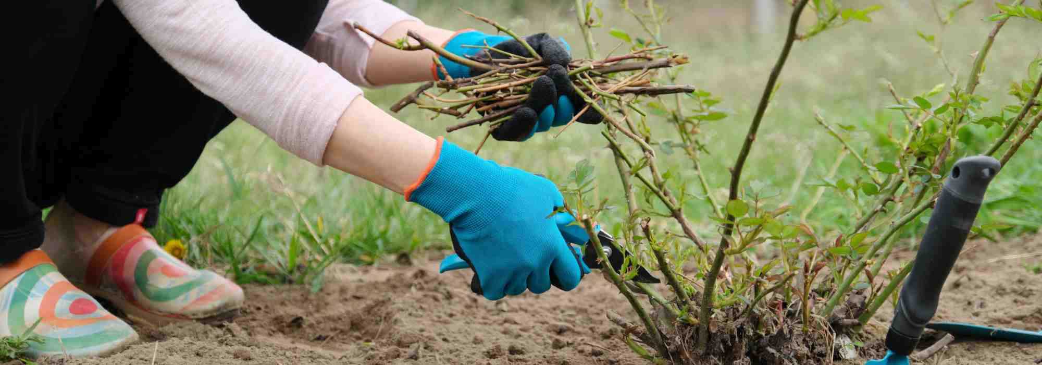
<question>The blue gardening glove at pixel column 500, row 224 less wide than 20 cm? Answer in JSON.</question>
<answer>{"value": true}</answer>
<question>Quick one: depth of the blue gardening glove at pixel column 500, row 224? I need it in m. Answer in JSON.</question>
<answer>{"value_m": 1.040}</answer>
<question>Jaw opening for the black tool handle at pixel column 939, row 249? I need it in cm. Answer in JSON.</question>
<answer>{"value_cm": 2.9}</answer>
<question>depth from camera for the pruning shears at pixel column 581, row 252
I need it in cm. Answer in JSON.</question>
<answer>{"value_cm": 105.7}</answer>
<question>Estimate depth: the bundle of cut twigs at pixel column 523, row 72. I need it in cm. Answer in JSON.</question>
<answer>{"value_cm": 109.2}</answer>
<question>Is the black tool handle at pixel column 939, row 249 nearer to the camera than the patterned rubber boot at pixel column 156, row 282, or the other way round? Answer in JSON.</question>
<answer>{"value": "black tool handle"}</answer>
